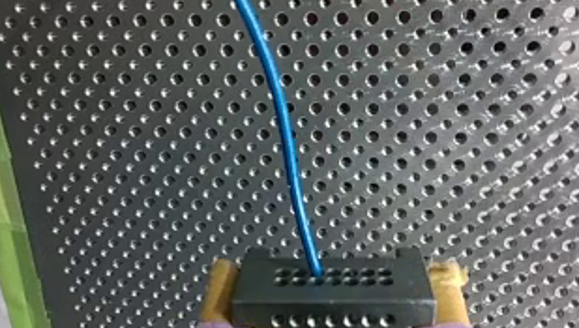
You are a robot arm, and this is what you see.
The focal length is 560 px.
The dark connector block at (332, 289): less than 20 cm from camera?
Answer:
Yes.
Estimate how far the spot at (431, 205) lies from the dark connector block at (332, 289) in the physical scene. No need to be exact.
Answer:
Somewhere around 31 cm.
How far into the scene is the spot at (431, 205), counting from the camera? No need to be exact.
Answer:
Maybe 40 cm.
